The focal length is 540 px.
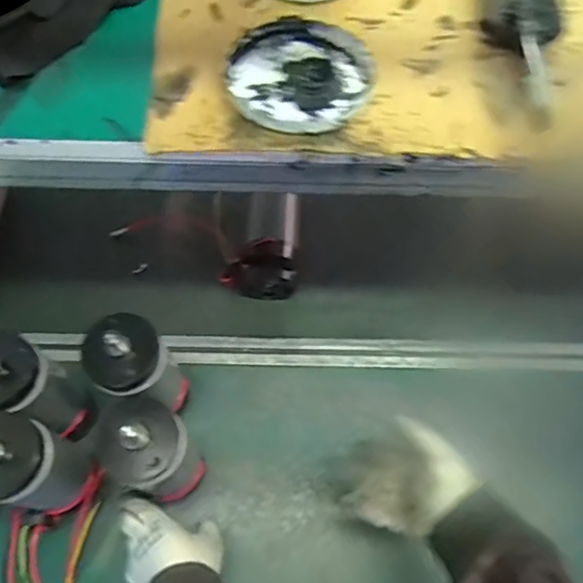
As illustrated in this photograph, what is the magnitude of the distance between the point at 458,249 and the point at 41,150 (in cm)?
55.8

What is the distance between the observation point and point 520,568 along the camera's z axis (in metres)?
0.433

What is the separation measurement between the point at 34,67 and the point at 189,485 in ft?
1.557

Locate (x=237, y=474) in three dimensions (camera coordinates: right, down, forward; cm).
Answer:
(-6.9, 23.5, 69.0)

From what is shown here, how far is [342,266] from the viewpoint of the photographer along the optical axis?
0.819 metres

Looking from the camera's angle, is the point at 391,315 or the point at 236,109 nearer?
the point at 236,109

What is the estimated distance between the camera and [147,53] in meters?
0.471

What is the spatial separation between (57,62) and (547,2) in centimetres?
44.2

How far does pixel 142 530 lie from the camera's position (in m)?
0.548

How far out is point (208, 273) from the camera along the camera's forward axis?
854 mm

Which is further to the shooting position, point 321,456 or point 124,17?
point 321,456

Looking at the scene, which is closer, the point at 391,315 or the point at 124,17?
the point at 124,17

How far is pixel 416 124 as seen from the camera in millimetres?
436

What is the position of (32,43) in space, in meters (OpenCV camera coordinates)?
(-0.227, -0.217, 0.470)

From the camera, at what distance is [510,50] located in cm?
47.4

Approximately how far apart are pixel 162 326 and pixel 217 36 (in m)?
0.474

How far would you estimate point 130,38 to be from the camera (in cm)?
48.0

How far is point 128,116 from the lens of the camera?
442mm

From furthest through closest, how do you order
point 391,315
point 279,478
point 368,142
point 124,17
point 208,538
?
point 391,315, point 279,478, point 208,538, point 124,17, point 368,142

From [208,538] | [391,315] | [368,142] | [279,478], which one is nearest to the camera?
[368,142]

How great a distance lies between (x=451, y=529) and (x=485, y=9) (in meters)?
0.486

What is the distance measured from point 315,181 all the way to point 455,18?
0.744ft

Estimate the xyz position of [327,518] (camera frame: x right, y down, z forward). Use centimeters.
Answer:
(4.5, 28.4, 67.1)
